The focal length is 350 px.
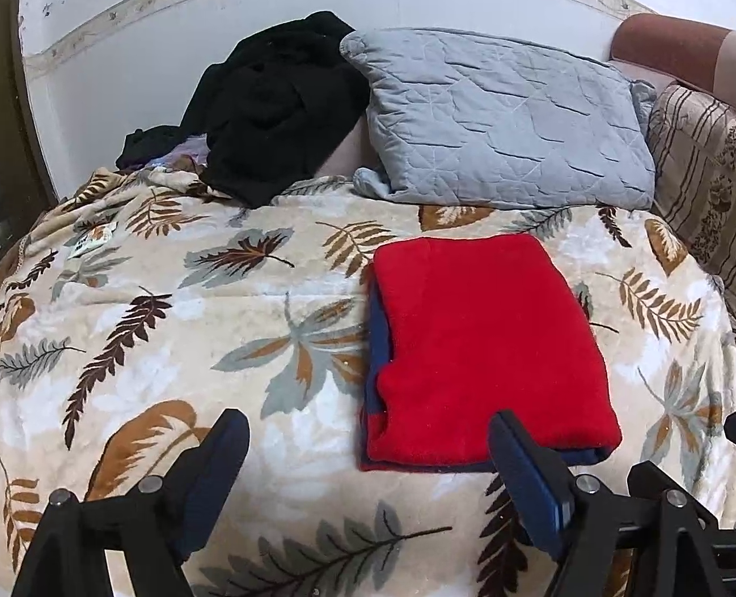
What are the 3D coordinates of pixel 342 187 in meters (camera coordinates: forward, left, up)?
(0.571, 0.043, 0.190)

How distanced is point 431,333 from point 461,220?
283 millimetres

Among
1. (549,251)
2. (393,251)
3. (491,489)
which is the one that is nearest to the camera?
(491,489)

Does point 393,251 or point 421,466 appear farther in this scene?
point 393,251

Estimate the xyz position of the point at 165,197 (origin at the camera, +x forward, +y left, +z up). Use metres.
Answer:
(0.540, 0.369, 0.191)

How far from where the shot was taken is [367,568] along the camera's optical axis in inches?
6.42

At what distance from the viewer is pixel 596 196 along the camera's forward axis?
495 millimetres

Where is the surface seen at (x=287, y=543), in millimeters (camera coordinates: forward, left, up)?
(175, 51, -154)

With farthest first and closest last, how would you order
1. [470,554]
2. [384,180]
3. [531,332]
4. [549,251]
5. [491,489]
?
[384,180], [549,251], [531,332], [491,489], [470,554]

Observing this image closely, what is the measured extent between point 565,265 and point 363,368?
1.010 ft

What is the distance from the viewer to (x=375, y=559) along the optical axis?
0.550 feet

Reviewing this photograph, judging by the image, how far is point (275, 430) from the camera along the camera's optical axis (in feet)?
0.80

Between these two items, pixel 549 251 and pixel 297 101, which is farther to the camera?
pixel 297 101

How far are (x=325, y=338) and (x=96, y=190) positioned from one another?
67.3 cm

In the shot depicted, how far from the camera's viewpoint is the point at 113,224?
1.631 ft

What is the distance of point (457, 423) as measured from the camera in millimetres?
206

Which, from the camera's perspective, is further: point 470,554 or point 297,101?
point 297,101

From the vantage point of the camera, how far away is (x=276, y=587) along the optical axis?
15.1 cm

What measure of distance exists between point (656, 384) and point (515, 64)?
0.55 m

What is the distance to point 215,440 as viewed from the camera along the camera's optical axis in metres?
0.09

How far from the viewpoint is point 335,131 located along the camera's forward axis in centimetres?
57.2

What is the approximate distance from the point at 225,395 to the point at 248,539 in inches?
4.92

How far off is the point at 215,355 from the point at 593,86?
772 mm
